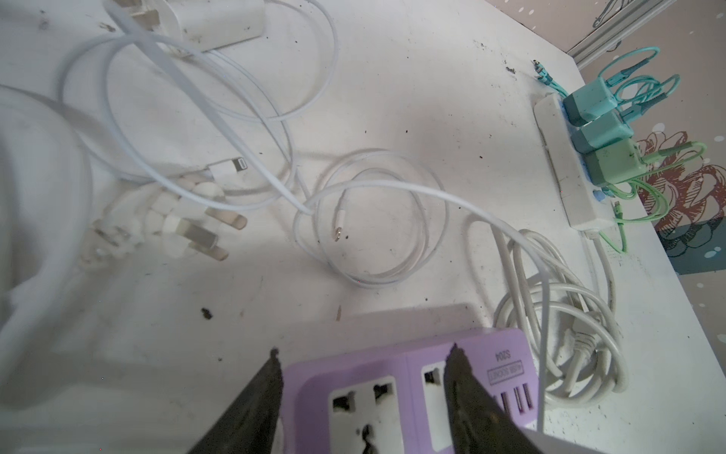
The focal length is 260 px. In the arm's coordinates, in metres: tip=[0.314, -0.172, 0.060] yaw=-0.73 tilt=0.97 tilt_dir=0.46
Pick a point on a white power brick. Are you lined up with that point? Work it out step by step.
White power brick: at (588, 212)
Spot straight below the gripper: (334, 364)
Offset right in the image ≈ 0.334 m
Offset up in the image ≈ 0.140 m
Image right, in the arm's axes = (cos(yaw), sin(yaw)) = (cos(-0.73), sin(-0.73)) = (0.745, -0.667)
Image up, in the arm's axes = (-sin(yaw), cos(yaw)) = (0.667, 0.745)
Move = offset right × image right + offset up × image up = 0.334 × (0.745, -0.667) + 0.140 × (0.667, 0.745) = (0.342, -0.118) m
Target = tip + move = (0.314, -0.172) + (0.342, -0.118) = (0.656, -0.290) m
Length of the move = √(0.342² + (-0.118)²) = 0.362 m
Lined up (within 0.02 m)? 0.362 ≥ 0.02, so no
